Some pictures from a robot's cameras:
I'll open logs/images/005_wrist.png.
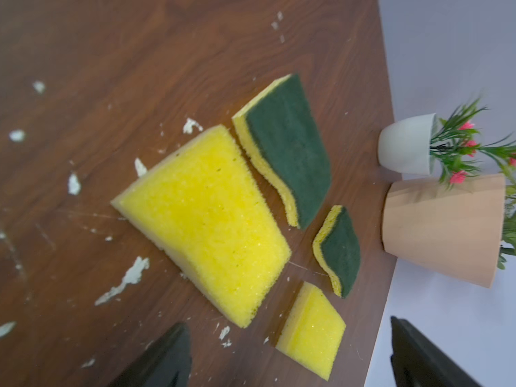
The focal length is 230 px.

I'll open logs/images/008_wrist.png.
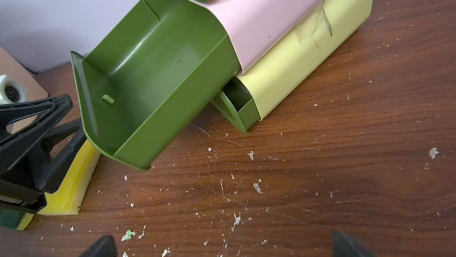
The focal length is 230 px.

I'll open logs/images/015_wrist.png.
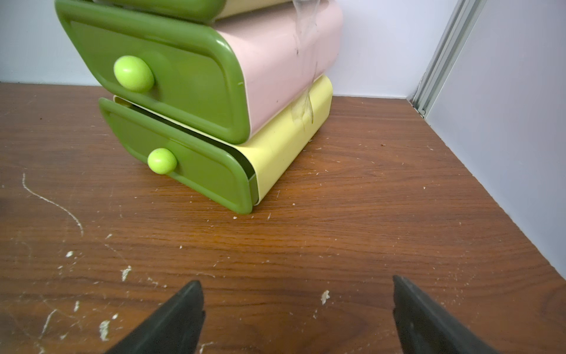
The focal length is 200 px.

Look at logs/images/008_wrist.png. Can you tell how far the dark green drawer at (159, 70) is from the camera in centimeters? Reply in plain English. The depth is 29.5cm.
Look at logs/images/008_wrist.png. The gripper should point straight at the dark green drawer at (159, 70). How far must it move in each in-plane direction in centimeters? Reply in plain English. Shift it 7.4cm to the left and 0.7cm up.
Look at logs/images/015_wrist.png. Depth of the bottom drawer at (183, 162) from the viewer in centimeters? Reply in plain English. The depth is 20.0cm.
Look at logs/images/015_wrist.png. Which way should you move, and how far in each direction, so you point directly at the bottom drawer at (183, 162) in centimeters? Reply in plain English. Approximately 10.9cm to the left and 1.0cm up.
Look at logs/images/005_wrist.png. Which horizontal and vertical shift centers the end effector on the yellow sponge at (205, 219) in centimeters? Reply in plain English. 4.9cm to the left and 1.5cm up in the gripper's own frame.
